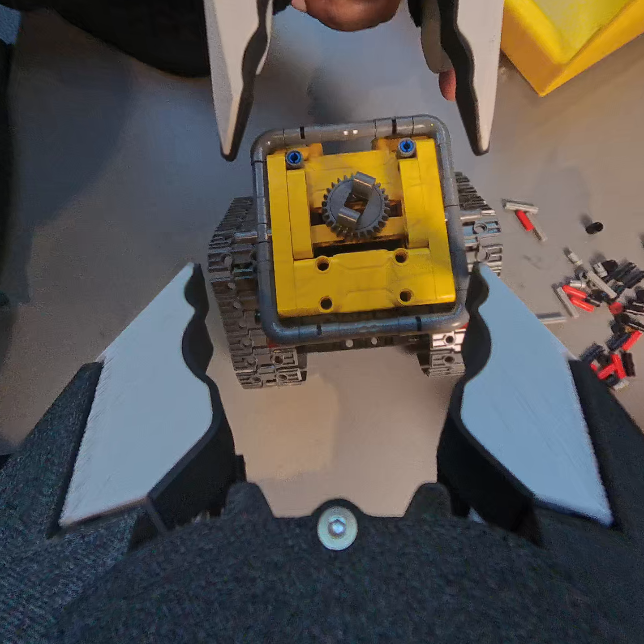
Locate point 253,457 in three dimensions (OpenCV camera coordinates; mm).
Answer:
(-46, 92, 261)

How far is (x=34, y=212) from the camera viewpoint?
287mm

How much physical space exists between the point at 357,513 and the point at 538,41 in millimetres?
293

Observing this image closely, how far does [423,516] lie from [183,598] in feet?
0.112

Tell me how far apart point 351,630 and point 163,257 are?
0.275 m

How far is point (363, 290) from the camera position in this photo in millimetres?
146

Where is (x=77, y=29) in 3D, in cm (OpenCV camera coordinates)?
(-20.3, -24.7, 29.5)

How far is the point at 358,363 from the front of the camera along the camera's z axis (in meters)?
0.258

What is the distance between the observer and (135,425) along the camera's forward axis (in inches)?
2.92

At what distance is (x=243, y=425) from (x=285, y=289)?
14.8cm

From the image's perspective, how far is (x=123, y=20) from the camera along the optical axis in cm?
27.2

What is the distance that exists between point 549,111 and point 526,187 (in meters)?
0.065

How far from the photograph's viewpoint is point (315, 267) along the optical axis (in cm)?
14.8

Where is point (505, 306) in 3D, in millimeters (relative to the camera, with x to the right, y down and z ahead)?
(54, -5, 101)

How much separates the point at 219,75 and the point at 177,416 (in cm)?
13.6

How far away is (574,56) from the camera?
199 millimetres

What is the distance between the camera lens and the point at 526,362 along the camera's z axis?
3.29 inches

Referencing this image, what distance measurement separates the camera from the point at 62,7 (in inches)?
10.99
